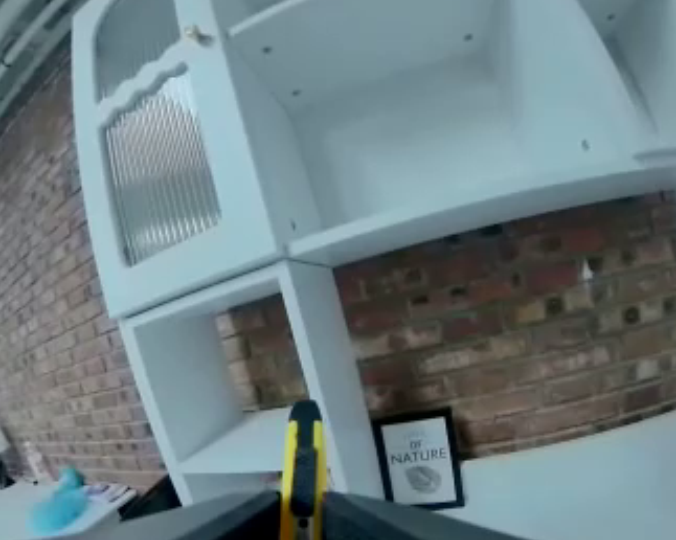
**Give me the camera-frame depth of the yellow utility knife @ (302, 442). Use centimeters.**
11.3 centimeters

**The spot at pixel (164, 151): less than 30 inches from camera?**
yes

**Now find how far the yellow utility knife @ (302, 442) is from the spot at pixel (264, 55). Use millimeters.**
521 millimeters

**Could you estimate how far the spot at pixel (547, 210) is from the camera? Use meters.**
0.503 meters

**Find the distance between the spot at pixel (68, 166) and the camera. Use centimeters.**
86.1 centimeters

